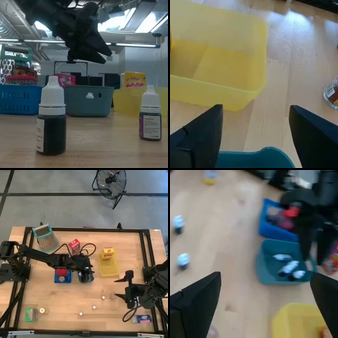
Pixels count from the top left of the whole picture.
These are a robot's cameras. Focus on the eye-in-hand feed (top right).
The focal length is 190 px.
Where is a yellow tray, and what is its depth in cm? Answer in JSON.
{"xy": [224, 60], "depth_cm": 29.9}
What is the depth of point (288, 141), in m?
0.24
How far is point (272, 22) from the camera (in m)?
0.38
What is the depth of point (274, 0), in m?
0.42
